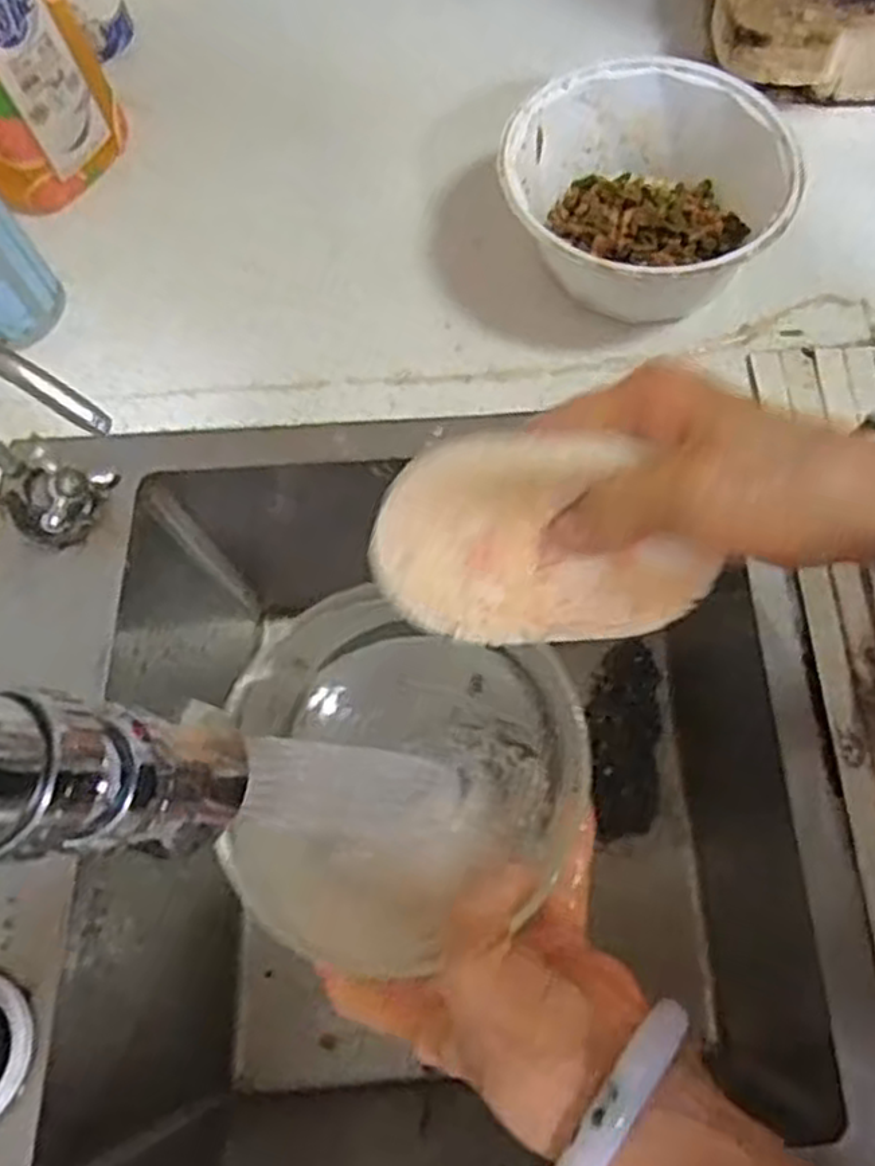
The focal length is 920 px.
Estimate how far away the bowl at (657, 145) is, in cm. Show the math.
Opposite edges: (499, 183), (804, 183)
Actual size ≈ 18.3 cm
Size in the image = 804 - 499 = 305 px
Depth = focal length × actual size / size in the image = 920 × 18.3 / 305 = 55.2 cm
